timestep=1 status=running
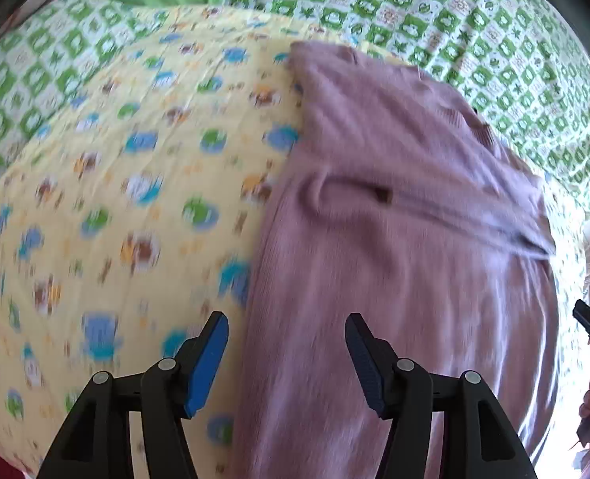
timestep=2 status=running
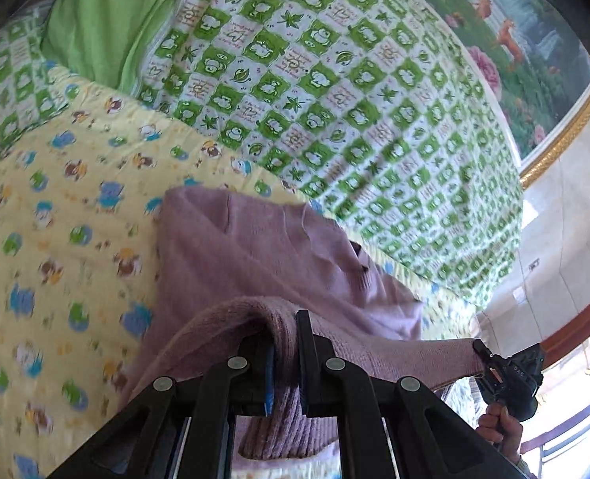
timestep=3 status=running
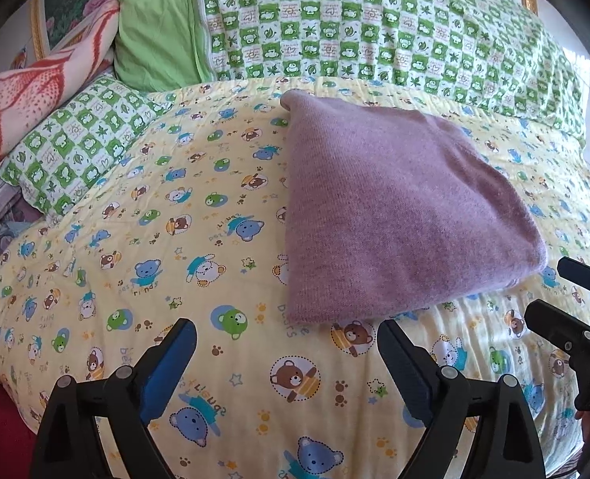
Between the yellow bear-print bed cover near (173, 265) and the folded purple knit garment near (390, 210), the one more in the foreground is the folded purple knit garment.
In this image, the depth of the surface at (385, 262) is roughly 15.9cm.
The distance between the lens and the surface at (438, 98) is 42.0cm.
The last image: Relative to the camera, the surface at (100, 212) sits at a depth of 28.0cm.
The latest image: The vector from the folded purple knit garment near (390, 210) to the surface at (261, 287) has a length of 11.9cm.
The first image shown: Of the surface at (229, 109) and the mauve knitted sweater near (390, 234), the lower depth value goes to the mauve knitted sweater near (390, 234).
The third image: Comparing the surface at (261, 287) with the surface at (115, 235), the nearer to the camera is the surface at (261, 287).
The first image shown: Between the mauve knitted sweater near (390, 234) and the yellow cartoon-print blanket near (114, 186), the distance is 24.2cm.
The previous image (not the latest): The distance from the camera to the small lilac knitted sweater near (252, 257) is 27.8cm.
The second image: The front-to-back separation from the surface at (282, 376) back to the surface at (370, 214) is 36.7cm.
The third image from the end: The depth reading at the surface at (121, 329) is 12.9cm.
